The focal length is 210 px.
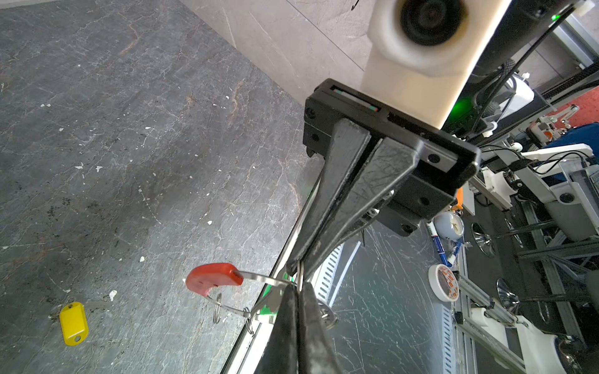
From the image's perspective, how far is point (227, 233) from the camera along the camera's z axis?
41.1cm

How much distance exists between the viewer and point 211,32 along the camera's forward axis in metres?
0.654

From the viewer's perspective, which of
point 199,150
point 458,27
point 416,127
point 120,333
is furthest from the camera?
point 199,150

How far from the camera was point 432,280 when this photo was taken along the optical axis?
1.944 ft

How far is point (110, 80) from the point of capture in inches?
17.32

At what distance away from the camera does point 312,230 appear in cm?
9.9

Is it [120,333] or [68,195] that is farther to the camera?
[68,195]

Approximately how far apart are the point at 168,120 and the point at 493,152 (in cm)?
83.0

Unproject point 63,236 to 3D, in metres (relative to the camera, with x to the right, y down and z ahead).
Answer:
(-0.344, 0.081, 0.306)

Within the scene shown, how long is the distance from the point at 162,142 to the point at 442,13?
1.618ft

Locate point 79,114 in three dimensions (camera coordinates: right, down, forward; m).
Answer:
(-0.405, -0.107, 0.385)

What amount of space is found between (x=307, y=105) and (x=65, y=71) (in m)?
0.558

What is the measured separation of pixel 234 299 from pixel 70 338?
204mm

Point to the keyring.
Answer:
[212, 278]

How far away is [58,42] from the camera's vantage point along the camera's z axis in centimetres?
42.5

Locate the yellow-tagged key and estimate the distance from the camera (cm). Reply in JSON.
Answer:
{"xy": [73, 323], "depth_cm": 27.1}

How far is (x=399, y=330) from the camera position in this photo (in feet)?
1.592

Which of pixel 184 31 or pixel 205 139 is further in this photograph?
pixel 184 31

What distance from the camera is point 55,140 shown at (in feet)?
1.153
